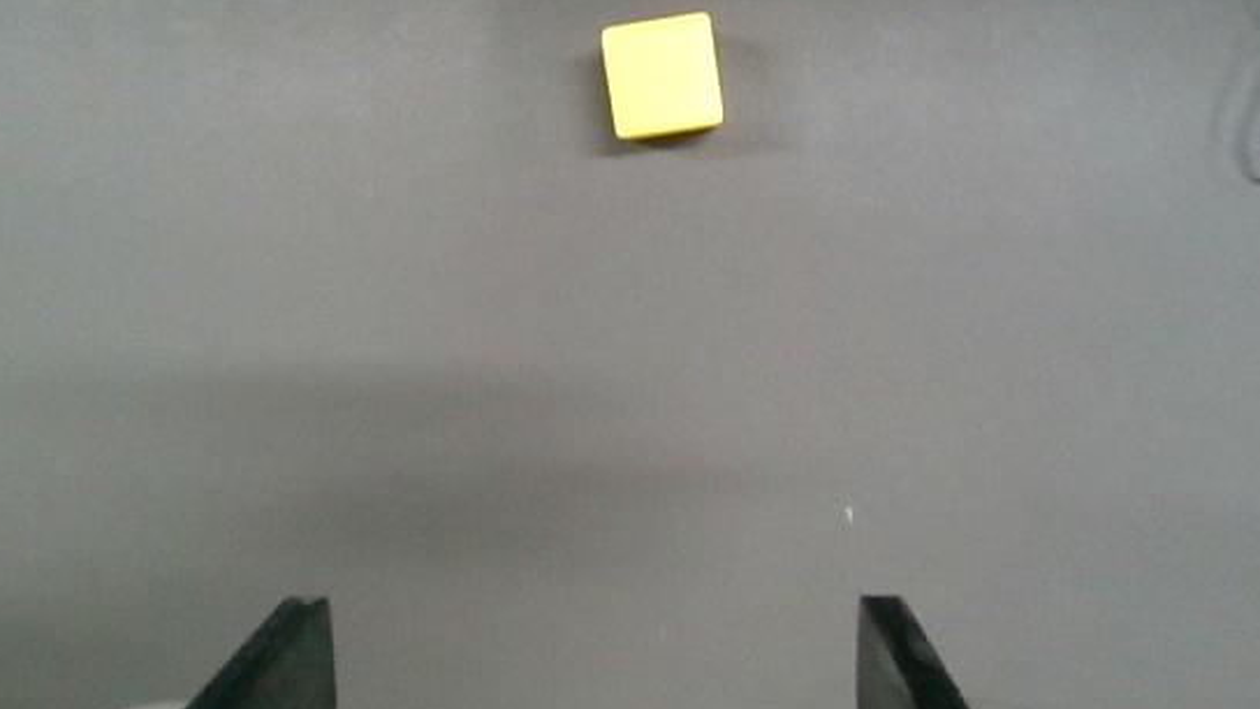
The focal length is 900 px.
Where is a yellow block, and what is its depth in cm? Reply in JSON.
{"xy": [663, 59], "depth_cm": 40.8}
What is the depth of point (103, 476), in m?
0.51
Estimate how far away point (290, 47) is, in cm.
46.4
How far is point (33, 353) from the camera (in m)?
0.50
